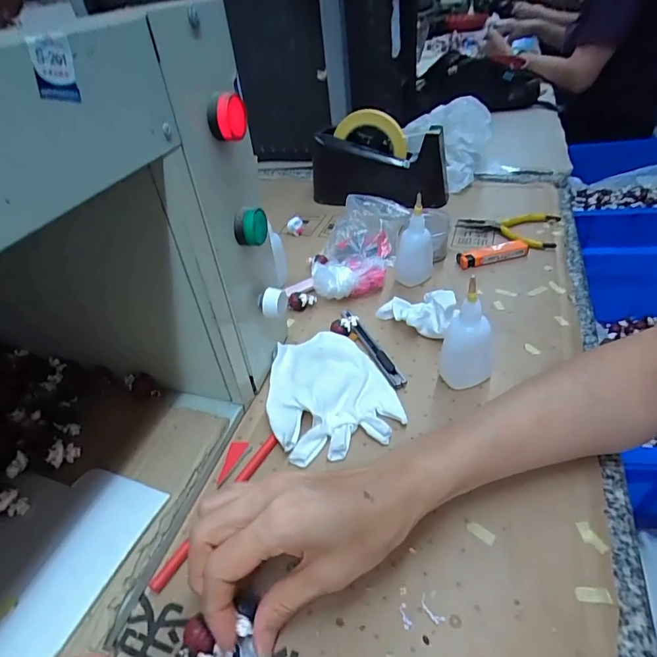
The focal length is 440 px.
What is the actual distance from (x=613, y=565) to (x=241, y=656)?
223 mm

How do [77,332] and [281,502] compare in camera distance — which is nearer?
[281,502]

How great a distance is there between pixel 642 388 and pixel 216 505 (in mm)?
284

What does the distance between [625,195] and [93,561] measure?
4.107ft

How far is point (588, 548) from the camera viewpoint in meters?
0.267

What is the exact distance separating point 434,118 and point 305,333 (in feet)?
1.512

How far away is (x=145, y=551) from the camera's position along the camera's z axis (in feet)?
0.910

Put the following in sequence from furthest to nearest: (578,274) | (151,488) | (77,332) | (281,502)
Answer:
1. (578,274)
2. (77,332)
3. (151,488)
4. (281,502)

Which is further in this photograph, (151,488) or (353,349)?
(353,349)

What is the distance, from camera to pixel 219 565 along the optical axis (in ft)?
0.728

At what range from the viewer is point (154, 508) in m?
0.294

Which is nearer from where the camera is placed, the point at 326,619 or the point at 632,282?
the point at 326,619

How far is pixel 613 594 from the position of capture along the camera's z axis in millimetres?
250

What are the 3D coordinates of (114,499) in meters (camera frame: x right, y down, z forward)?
(-0.147, 0.117, 0.303)

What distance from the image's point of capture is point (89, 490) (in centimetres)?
30.9

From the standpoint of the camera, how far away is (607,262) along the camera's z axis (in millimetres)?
726

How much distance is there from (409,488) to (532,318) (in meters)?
0.263

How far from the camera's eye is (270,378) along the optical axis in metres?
0.397

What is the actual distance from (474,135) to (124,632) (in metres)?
0.747

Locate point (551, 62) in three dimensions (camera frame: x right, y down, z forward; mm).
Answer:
(591, -702, 1163)

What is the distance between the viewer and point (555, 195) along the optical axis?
26.19 inches

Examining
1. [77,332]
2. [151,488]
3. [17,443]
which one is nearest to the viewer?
[151,488]

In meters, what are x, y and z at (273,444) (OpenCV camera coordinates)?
(-0.043, 0.091, 0.343)
